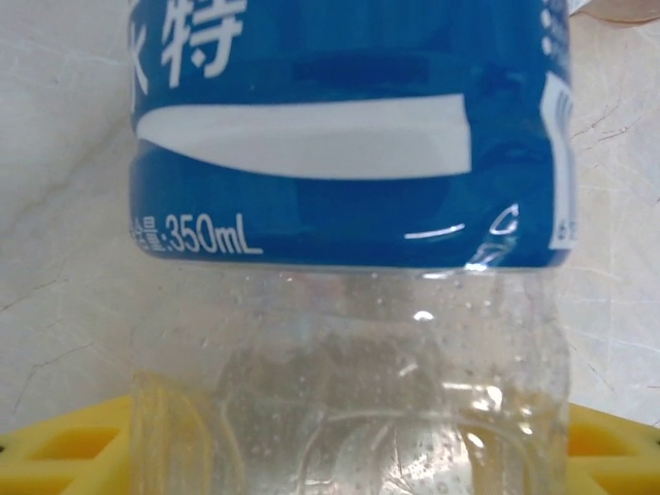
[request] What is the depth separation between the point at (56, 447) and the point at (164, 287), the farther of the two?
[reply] 1.1 in
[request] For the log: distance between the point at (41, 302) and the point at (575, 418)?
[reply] 4.3 in
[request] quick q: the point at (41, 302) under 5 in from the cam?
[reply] yes
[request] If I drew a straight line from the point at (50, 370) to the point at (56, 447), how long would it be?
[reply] 1.2 in
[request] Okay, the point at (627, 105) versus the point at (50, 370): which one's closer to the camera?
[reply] the point at (50, 370)
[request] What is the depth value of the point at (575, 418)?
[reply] 2.8 in
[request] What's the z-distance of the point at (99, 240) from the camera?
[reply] 3.5 in
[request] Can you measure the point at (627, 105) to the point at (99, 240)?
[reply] 5.7 in
